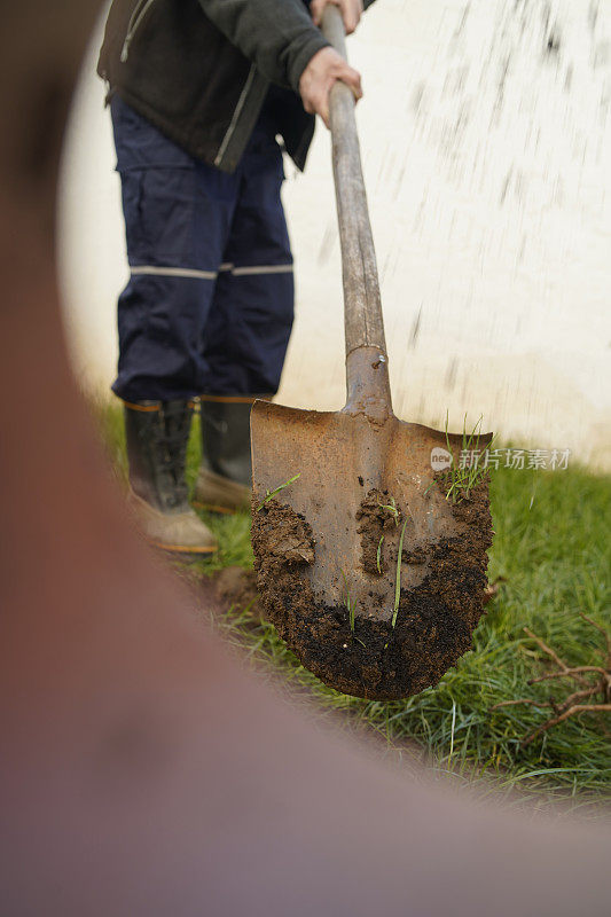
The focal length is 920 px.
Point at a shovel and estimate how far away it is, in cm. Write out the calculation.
Position in the image: (366, 493)
Endpoints: (331, 6), (383, 694)
Size in pixels = sqrt((383 - 331)**2 + (694 - 6)**2) = 690 px
Physical size ~ 89.2 cm
Distance = focal length * physical size / size in pixels = 920 * 89.2 / 690 = 118.9 cm
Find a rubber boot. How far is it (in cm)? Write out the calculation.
Position in the image: (163, 477)
Endpoints: (148, 401), (180, 554)
Size in pixels = sqrt((180 - 148)**2 + (554 - 401)**2) = 156 px
Physical size ~ 30.4 cm
Distance = focal length * physical size / size in pixels = 920 * 30.4 / 156 = 179.3 cm
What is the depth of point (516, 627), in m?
1.621
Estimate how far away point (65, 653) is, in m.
0.839
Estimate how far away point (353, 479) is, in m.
1.235
